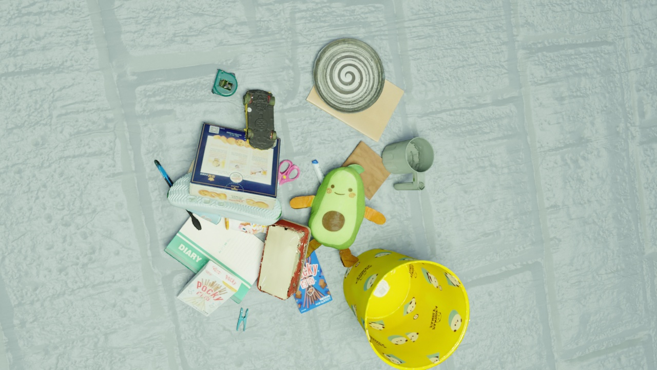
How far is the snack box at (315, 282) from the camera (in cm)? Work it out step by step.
Edge pixels: (306, 257), (324, 304)
Actual size: about 12.0 cm
Apparent size = sqrt((324 - 306)^2 + (304 - 257)^2) = 50 px
Focal length: about 470 px
Depth = focal length * actual size / apparent size = 470 * 12.0 / 50 = 112.8 cm
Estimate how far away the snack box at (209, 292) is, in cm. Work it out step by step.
Edge pixels: (227, 270), (193, 308)
Actual size: about 11.2 cm
Apparent size = sqrt((227 - 193)^2 + (308 - 270)^2) = 51 px
Depth = focal length * actual size / apparent size = 470 * 11.2 / 51 = 103.2 cm
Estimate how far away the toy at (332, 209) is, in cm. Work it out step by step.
Edge pixels: (322, 179), (357, 261)
Actual size: about 20.7 cm
Apparent size = sqrt((357 - 322)^2 + (261 - 179)^2) = 89 px
Depth = focal length * actual size / apparent size = 470 * 20.7 / 89 = 109.3 cm
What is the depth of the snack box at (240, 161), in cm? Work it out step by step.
Edge pixels: (193, 161), (278, 177)
Actual size: about 18.8 cm
Apparent size = sqrt((278 - 193)^2 + (177 - 161)^2) = 86 px
Depth = focal length * actual size / apparent size = 470 * 18.8 / 86 = 102.7 cm
